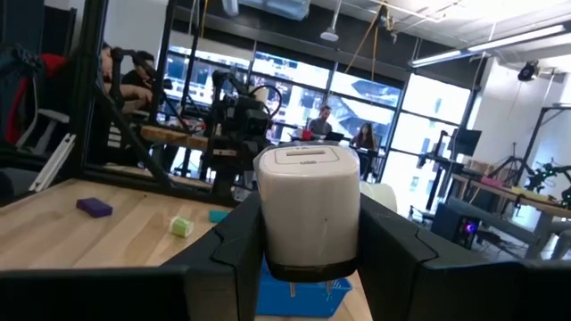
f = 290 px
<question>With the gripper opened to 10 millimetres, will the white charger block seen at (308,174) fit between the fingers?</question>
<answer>No.</answer>
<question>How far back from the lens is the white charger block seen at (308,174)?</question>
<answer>82 millimetres or so.</answer>
